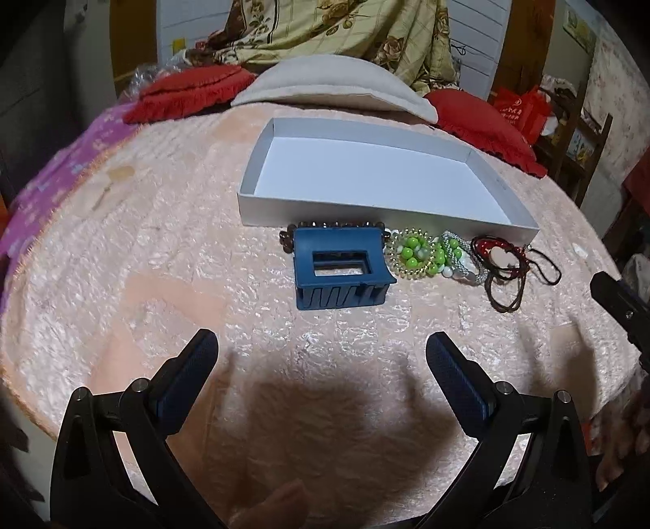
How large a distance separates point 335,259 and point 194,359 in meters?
0.118

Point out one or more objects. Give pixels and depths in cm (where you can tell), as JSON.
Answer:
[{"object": "empty white tray", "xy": [349, 214], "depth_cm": 19.7}, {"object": "beige pillow", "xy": [333, 88], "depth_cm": 40.5}, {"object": "dark bead bracelet", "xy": [287, 240]}]

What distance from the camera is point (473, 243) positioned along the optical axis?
8.39 inches

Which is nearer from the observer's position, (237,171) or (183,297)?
(183,297)

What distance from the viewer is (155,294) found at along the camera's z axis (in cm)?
15.6

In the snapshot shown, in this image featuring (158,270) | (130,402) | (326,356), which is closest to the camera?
(130,402)

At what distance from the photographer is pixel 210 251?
0.187 m

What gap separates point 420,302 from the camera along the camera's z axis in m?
0.175

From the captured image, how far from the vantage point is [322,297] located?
0.155m

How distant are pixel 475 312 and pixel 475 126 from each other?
518mm

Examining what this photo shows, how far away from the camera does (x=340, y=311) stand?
16.6 centimetres

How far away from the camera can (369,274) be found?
0.159m

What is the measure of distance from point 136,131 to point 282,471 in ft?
2.056

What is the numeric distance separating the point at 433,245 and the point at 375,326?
0.078m

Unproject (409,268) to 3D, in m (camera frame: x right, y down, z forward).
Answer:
(0.068, 0.001, 0.187)

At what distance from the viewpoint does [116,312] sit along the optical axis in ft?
0.456

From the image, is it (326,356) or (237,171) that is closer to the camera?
(326,356)

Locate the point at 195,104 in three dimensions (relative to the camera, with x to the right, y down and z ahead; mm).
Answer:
(-260, -332, 386)
